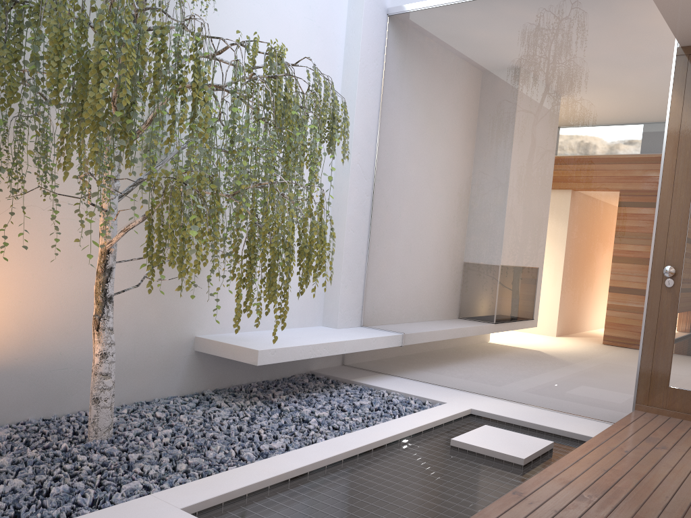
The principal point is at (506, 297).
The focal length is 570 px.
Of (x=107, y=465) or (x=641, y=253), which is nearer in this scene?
(x=107, y=465)

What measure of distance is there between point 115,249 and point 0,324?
769mm

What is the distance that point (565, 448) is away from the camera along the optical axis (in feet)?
11.7

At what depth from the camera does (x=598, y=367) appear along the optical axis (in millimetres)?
4073

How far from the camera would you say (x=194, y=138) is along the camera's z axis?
7.40 ft

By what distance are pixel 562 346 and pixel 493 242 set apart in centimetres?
100

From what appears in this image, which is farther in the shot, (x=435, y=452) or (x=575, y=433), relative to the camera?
(x=575, y=433)

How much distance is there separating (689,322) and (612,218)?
0.90 m

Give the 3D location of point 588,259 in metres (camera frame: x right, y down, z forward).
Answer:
(0.59, -0.28, 4.11)

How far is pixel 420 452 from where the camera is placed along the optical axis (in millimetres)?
3285

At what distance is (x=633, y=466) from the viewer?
280cm

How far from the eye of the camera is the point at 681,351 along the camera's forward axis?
12.4 feet

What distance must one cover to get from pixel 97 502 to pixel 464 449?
1771 millimetres

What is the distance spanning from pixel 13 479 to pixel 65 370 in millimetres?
1014

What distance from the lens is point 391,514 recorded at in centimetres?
247

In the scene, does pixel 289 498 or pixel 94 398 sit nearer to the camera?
pixel 289 498

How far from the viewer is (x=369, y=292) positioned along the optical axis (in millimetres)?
5136

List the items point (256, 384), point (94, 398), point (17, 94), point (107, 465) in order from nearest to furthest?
point (17, 94)
point (107, 465)
point (94, 398)
point (256, 384)

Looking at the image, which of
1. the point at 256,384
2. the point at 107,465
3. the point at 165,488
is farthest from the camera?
the point at 256,384

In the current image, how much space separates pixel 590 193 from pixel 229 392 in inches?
117

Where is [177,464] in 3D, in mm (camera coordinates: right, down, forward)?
(-1622, 834, 2832)

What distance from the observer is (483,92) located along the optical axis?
453 cm

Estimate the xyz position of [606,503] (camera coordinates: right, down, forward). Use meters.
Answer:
(0.43, 0.84, 2.32)
